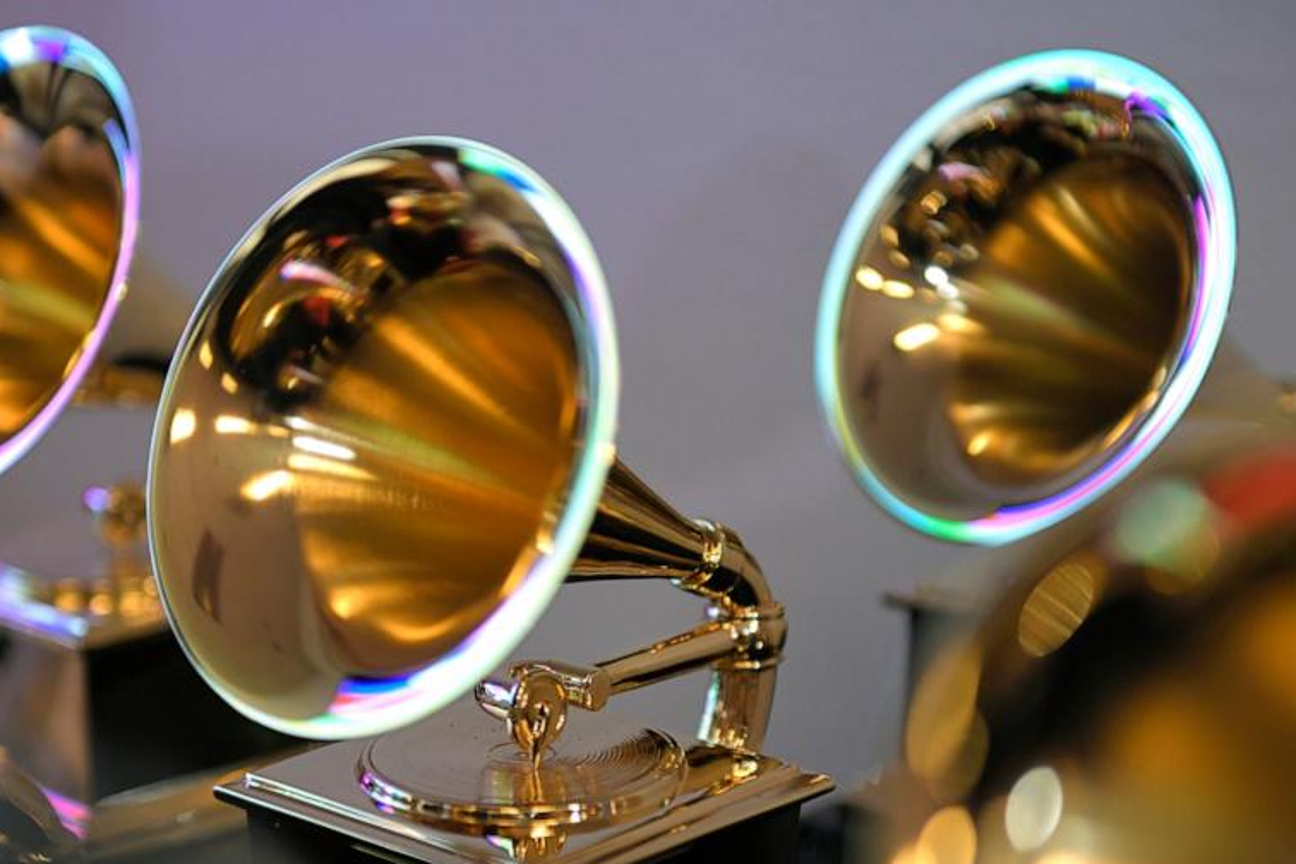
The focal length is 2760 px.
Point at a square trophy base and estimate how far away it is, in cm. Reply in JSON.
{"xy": [525, 808], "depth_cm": 61.5}
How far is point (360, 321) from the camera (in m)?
0.648
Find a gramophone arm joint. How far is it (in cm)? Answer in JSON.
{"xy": [679, 654], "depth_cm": 66.8}
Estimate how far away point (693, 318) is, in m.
0.909
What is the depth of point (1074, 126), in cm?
73.3
